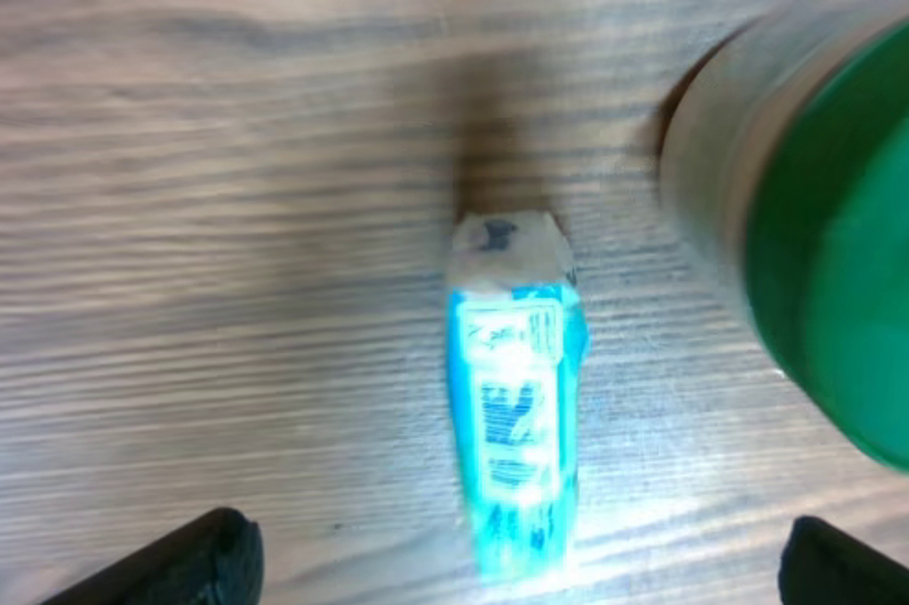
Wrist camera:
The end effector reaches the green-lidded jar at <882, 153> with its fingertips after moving 1.7 inches to the right, 2.4 inches up and 0.0 inches back.
